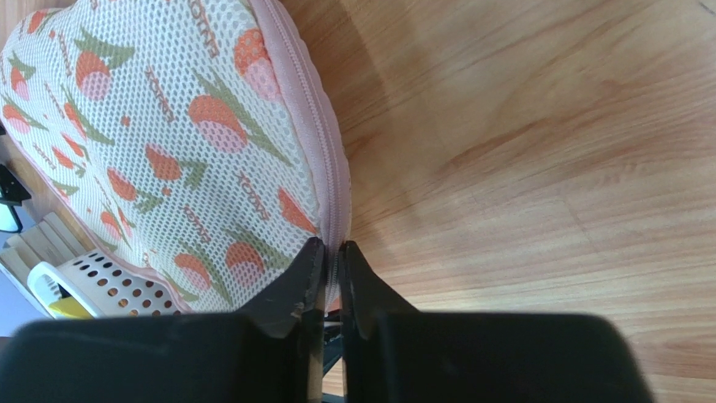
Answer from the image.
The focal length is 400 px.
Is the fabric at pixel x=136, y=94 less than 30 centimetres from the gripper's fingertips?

yes

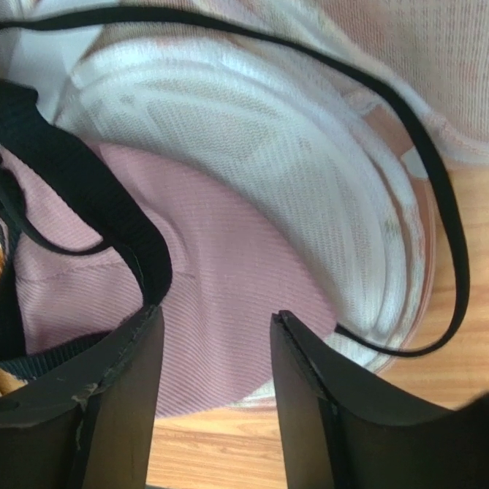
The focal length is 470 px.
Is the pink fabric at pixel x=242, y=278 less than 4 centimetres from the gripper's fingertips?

yes

